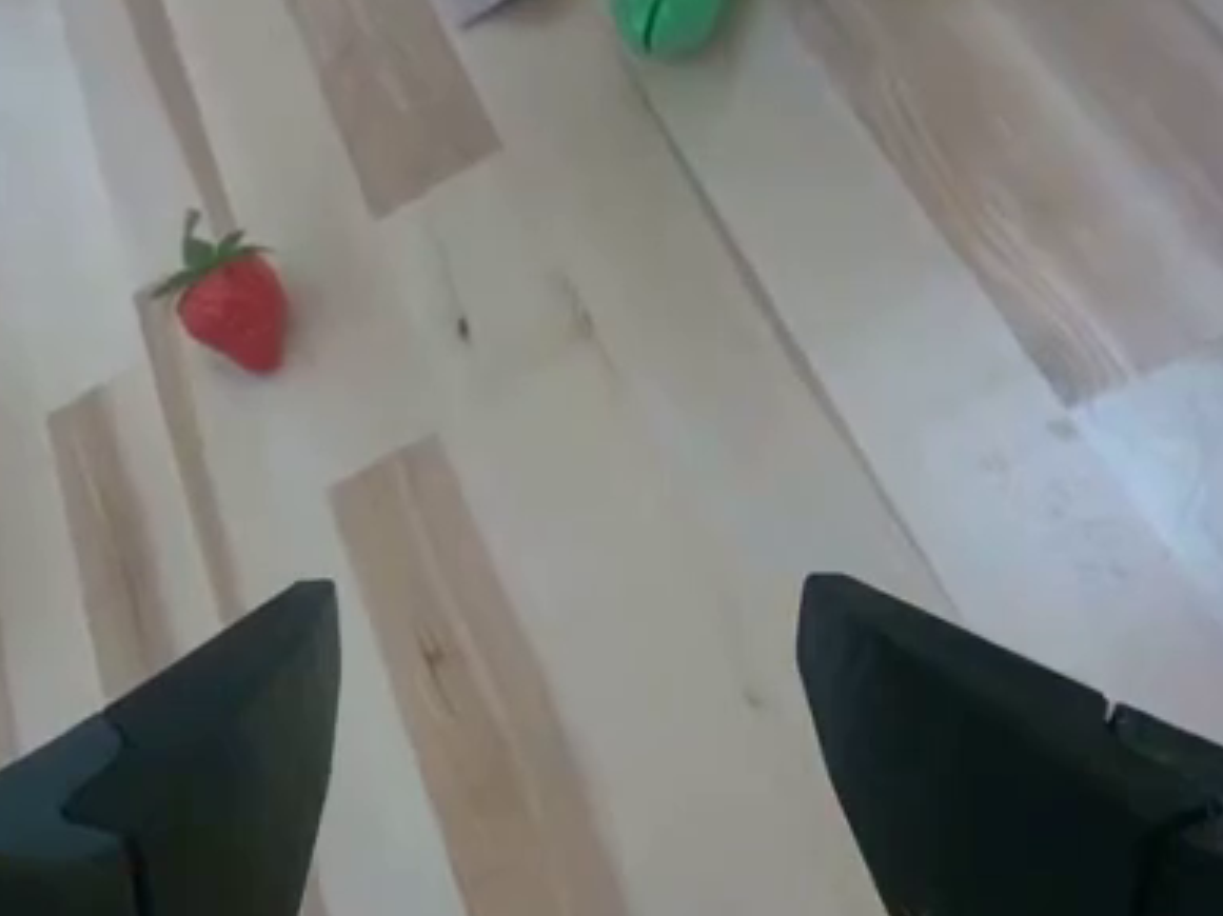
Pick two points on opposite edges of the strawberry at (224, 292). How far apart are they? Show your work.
True size ≈ 3.4 cm
Edge pixels: (177, 272), (285, 318)
Apparent size = √((285 − 177)² + (318 − 272)²) = 117 px
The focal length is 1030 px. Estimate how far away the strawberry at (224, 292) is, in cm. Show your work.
Depth = focal length × true size ÷ apparent size = 1030 × 3.4 ÷ 117 = 29.9 cm
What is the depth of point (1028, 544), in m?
0.228
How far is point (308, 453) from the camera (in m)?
0.304
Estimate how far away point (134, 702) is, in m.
0.076
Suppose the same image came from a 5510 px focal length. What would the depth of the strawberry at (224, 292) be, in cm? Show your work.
Depth = focal length × true size ÷ apparent size = 5510 × 3.4 ÷ 117 = 160.1 cm
